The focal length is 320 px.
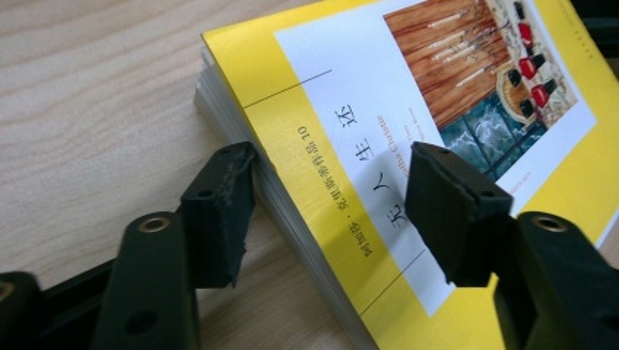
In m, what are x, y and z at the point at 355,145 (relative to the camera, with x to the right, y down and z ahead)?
(0.016, -0.010, 0.103)

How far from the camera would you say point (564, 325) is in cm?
4.7

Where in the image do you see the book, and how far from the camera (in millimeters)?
(451, 88), 129 millimeters

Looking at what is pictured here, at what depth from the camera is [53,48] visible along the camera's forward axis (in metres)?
0.104

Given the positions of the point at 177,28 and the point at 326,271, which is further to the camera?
the point at 177,28

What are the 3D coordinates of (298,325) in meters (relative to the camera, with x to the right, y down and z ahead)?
(-0.003, 0.051, 0.106)

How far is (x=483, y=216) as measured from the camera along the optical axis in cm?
6.9

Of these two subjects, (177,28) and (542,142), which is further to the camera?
(542,142)

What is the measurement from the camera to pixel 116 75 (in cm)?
10.9

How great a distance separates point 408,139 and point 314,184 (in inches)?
1.67

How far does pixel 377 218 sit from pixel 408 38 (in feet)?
0.238

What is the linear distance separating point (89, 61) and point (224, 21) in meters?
0.053

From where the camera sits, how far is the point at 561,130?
0.521 feet

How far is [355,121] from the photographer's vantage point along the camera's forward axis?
0.105 metres

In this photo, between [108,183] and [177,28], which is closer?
[108,183]

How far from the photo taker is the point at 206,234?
0.070 meters

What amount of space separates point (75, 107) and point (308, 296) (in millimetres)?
99

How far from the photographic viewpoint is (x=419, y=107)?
119 millimetres
